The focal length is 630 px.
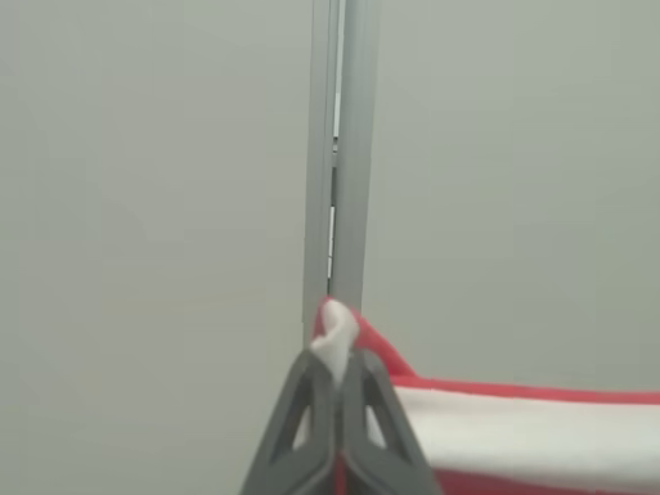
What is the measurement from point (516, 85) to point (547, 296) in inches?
10.84

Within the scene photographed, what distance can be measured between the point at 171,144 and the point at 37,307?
20.8cm

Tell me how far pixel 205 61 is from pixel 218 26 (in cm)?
3.5

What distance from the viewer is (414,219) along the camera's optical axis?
0.754 metres

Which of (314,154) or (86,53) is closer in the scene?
(86,53)

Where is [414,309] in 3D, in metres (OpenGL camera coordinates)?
(0.106, -0.076, -0.767)

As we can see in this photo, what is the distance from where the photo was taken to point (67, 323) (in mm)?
630

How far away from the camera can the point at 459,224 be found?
775 millimetres

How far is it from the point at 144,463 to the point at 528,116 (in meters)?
0.612

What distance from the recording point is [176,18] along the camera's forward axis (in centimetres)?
62.5

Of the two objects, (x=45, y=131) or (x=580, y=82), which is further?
(x=580, y=82)

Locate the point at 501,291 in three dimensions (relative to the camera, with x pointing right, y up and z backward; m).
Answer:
(0.224, -0.057, -0.808)

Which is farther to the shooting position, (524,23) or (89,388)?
(524,23)

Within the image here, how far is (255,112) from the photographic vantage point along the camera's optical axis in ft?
2.199

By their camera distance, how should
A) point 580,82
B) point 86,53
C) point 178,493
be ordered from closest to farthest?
1. point 86,53
2. point 178,493
3. point 580,82

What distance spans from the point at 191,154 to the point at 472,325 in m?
0.405

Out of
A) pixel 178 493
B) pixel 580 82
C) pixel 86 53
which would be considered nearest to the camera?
pixel 86 53

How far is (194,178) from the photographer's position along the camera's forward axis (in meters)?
0.661

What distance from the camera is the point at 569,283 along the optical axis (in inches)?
33.22

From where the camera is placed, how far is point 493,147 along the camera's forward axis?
778mm

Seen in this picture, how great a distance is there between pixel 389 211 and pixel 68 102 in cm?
35.3

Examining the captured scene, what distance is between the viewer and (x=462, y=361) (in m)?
0.799

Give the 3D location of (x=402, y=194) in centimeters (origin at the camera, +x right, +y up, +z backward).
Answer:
(8.6, 6.1, -74.5)
